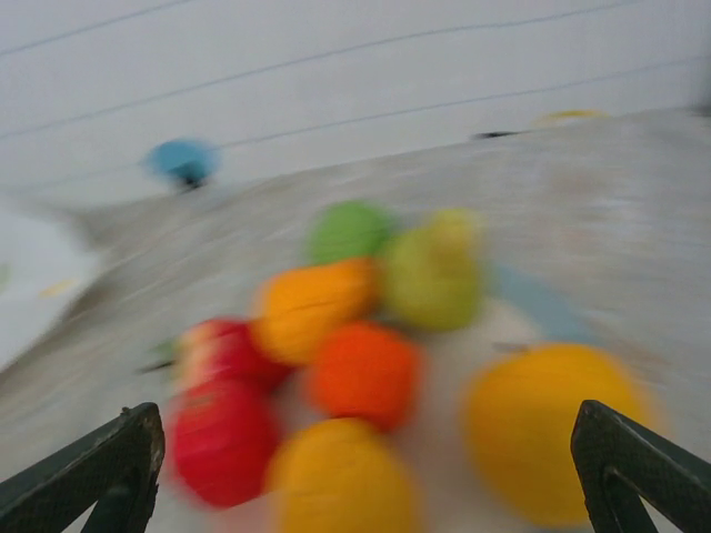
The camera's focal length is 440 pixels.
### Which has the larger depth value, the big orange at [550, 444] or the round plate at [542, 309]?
round plate

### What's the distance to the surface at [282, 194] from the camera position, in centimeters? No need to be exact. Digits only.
49

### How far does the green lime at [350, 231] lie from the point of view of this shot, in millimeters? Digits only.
295

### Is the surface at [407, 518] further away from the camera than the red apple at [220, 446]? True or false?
False

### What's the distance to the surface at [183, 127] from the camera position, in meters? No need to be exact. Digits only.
0.51

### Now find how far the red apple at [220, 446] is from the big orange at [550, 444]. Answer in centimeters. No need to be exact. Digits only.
15

